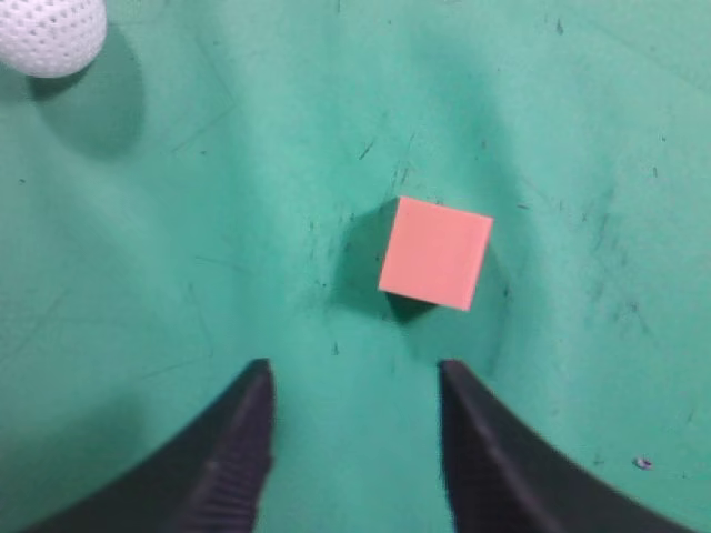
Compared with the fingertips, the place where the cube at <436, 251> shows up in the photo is higher.
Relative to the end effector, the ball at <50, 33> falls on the left.
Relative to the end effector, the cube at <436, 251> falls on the right.
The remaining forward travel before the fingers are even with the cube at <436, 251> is 5.4 cm.
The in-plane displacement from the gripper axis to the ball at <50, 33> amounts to 9.0 cm left and 6.3 cm up.
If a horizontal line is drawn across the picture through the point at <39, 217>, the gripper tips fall below it.
